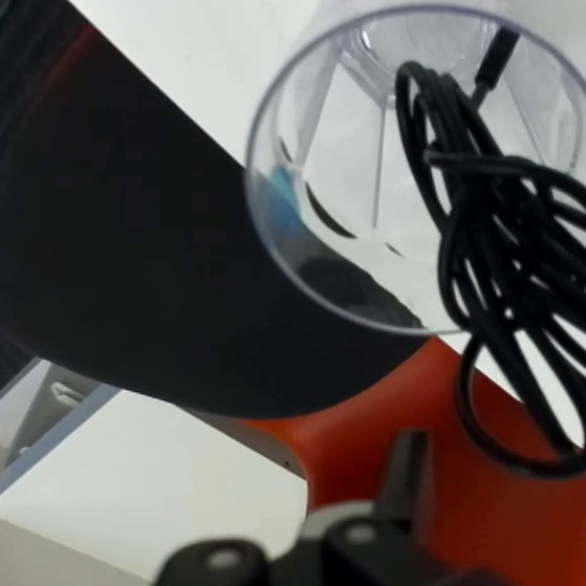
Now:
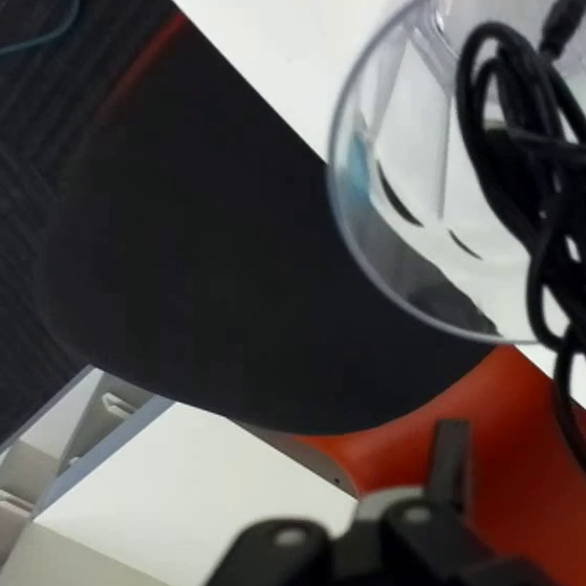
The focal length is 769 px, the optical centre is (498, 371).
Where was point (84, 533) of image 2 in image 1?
[35, 522]
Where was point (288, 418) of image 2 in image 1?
[235, 404]
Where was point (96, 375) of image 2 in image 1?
[45, 366]
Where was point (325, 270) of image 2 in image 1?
[264, 258]
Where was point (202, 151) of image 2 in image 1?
[136, 142]
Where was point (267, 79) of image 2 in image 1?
[172, 80]
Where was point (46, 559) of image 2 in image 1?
out of view
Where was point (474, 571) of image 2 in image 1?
on the gripper
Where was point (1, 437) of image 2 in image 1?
out of view
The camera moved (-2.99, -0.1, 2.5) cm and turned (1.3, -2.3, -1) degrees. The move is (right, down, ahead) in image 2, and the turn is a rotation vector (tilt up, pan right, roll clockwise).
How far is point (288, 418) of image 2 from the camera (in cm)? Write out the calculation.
Same point in image 1: (235, 404)
Lens distortion: small
Without the rotation = (235, 404) rotated by (-1.3, 2.3, 1) degrees = (268, 417)
Disparity in x = 268 - 288 = -20 px
Pixels from centre = 268 - 498 = -230 px
Depth = (focal length · move right - pixels from centre · move ahead) / disparity = (769 · (-2.99) - (-230) · 2.5) / (-20) = (-2299.31 - (-575)) / (-20) = -1724.31 / (-20) = 86.2 cm
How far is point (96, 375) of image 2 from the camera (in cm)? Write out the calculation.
Same point in image 1: (45, 366)
Lens distortion: small
Without the rotation = (45, 366) rotated by (-1.3, 2.3, 1) degrees = (86, 376)
Disparity in x = 86 - 96 = -10 px
Pixels from centre = 86 - 498 = -412 px
Depth = (focal length · move right - pixels from centre · move ahead) / disparity = (769 · (-2.99) - (-412) · 2.5) / (-10) = (-2299.31 - (-1030)) / (-10) = -1269.31 / (-10) = 126.9 cm
